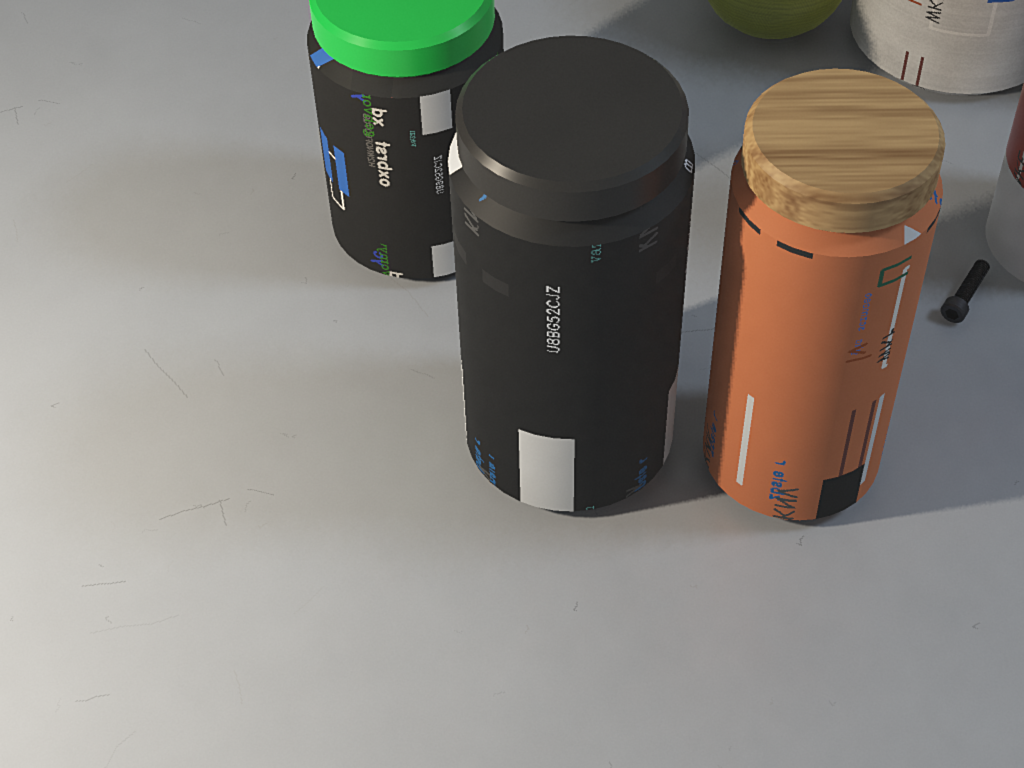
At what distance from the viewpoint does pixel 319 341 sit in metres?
0.634

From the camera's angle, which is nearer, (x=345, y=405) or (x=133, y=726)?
(x=133, y=726)

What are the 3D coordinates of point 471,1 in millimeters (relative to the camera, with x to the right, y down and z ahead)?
(-14, -128, 578)

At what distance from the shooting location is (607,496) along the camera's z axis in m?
0.572

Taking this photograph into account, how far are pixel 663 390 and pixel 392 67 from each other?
140mm

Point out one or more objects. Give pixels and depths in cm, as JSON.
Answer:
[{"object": "bolt", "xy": [964, 294], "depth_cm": 63.3}]

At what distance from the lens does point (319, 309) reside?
0.644 metres

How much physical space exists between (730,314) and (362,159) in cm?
15.5

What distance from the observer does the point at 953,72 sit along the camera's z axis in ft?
2.289

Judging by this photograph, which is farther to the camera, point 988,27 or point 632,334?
point 988,27

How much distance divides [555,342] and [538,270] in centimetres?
3.0

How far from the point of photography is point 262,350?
63.2 centimetres

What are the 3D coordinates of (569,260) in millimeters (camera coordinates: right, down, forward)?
(16, -35, 483)

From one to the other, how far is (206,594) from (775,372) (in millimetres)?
198

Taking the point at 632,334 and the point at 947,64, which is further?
the point at 947,64

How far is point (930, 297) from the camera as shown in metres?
0.642

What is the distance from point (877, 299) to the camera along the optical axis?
49.2cm

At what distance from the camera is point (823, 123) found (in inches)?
18.93
